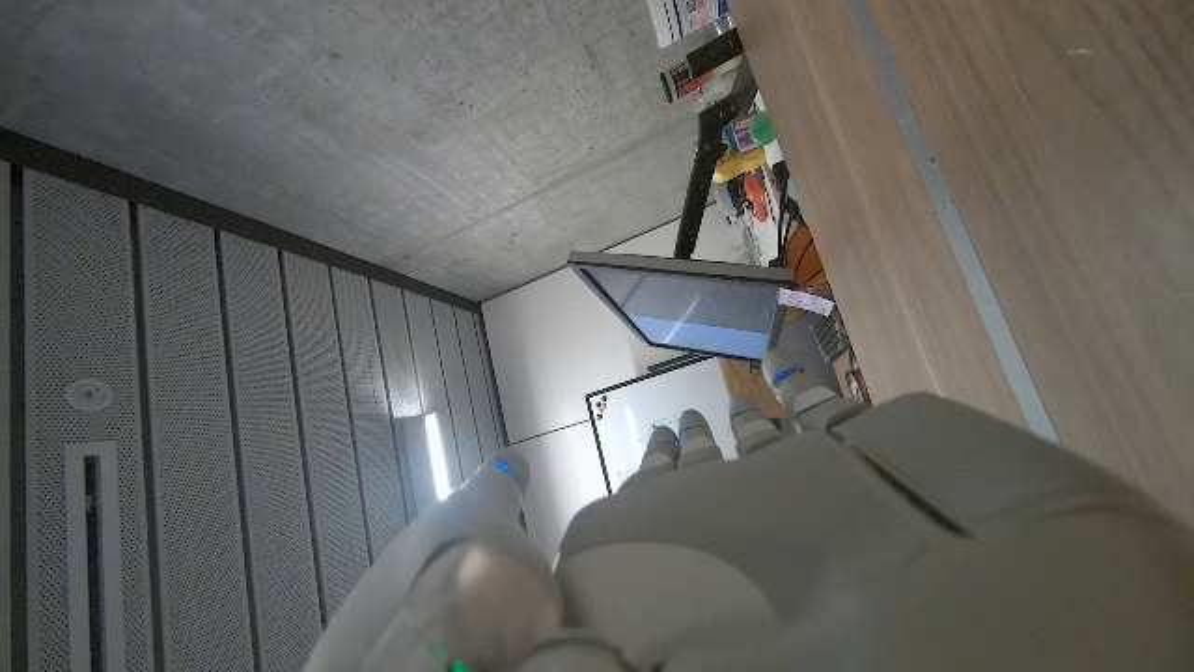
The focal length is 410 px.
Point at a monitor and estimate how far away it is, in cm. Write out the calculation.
Pixel: (698, 307)
Edges: (597, 295), (782, 316)
Apparent span = √((782 - 597)² + (316 - 295)²) = 186 px
Physical span ≈ 35.6 cm
Distance from the camera = focal length × physical span / apparent span = 410 × 35.6 / 186 = 78.5 cm
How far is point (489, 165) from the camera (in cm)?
153.3
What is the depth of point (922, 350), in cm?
31.4
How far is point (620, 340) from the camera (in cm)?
241.2
